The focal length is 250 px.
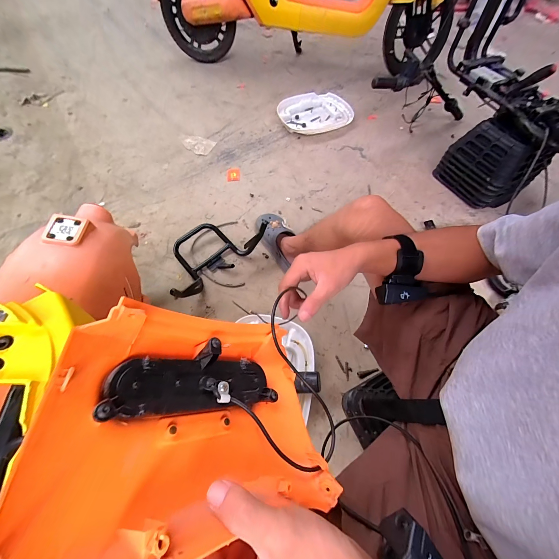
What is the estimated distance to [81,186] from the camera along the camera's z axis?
0.966 meters

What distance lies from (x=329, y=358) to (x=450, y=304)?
39.4cm

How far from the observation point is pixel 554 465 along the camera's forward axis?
209 mm

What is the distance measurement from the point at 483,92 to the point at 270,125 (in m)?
0.800

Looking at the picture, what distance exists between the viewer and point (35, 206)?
91.3 centimetres

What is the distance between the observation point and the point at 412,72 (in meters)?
0.961

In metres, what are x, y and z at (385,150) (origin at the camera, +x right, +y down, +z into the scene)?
(0.477, -0.577, 1.103)

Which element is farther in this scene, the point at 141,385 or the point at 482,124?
the point at 482,124

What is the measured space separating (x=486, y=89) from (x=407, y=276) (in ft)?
3.047

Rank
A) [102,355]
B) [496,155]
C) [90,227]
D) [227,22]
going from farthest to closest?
1. [227,22]
2. [496,155]
3. [90,227]
4. [102,355]

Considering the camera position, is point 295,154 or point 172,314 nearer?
point 172,314

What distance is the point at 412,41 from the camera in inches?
49.44

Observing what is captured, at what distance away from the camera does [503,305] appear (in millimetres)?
760

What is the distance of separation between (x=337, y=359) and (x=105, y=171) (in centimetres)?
114.5

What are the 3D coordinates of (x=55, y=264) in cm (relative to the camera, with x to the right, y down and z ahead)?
(-35.5, -2.4, 38.9)

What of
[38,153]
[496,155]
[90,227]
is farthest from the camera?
[38,153]

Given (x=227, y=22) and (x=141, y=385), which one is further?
(x=227, y=22)

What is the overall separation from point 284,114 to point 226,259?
2.583ft

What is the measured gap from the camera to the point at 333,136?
1.130 meters

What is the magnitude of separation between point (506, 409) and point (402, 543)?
161 mm

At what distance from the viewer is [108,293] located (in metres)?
0.435

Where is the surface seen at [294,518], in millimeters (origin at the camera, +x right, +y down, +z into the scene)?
(10, 162, 167)

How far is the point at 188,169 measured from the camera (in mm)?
1016
